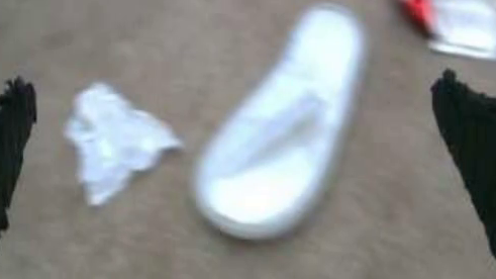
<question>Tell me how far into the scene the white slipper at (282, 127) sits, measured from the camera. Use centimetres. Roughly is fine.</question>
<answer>46 centimetres</answer>
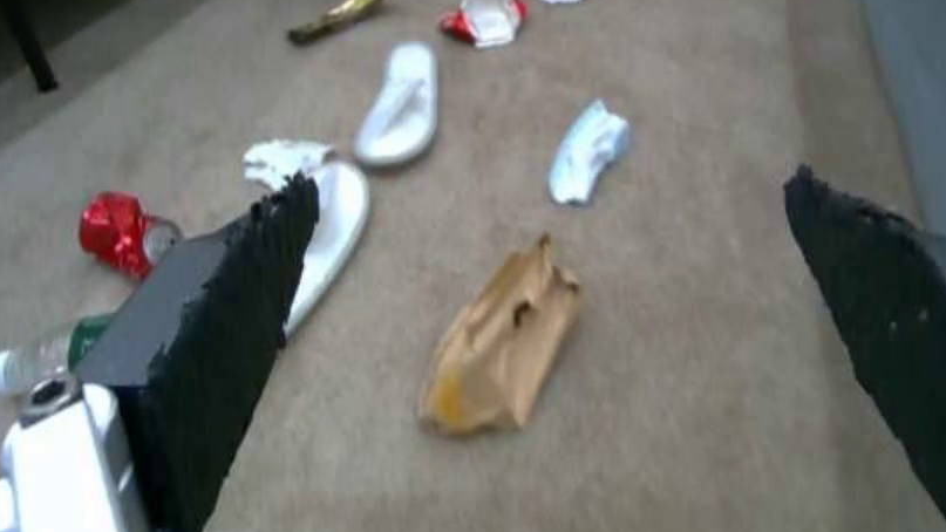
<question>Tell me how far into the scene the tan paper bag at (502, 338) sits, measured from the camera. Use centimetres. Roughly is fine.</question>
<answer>52 centimetres</answer>
